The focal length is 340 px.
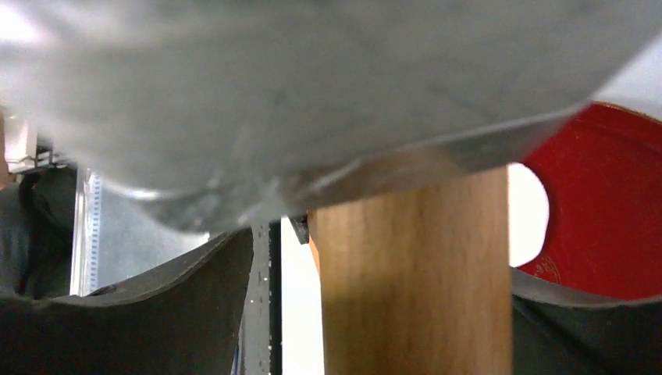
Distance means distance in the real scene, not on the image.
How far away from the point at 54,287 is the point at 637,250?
43.67 inches

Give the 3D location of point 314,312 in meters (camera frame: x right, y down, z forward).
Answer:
(-0.023, 0.142, 0.387)

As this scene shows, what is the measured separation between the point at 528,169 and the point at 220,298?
267mm

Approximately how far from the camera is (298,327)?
39.8 cm

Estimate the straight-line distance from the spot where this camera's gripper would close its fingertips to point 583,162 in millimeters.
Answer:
228

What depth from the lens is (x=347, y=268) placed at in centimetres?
7.2

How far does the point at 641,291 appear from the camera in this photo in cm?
23.8

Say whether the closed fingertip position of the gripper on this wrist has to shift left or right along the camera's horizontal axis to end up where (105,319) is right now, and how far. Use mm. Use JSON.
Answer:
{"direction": "left", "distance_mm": 35}

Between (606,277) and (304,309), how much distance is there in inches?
11.44

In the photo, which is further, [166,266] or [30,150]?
[30,150]

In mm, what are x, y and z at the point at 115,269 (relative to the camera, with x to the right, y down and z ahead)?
(-411, 150, 625)

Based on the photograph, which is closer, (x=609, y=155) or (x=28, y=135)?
(x=609, y=155)

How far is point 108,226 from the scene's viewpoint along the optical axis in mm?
656

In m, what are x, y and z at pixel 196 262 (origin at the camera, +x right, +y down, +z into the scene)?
(-0.039, 0.021, 0.096)

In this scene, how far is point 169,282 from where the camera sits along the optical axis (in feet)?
0.262

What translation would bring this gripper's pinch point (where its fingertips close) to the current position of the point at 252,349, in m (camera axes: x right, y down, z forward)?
(-0.104, 0.190, 0.281)

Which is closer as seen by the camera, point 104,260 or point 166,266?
point 166,266

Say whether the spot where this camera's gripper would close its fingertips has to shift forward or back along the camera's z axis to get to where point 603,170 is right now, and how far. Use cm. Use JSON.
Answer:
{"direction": "forward", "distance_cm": 10.4}

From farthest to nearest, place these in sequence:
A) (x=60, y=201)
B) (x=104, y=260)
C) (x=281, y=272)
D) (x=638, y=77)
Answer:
1. (x=60, y=201)
2. (x=104, y=260)
3. (x=281, y=272)
4. (x=638, y=77)

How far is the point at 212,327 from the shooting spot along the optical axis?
0.321 feet

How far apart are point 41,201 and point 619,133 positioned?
1.159m

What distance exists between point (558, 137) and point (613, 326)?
0.894 feet

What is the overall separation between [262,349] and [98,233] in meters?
0.478

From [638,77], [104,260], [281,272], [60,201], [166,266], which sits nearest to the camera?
[166,266]

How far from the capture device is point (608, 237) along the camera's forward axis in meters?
0.249

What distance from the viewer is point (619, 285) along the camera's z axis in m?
0.244

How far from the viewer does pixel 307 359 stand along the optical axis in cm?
38.7
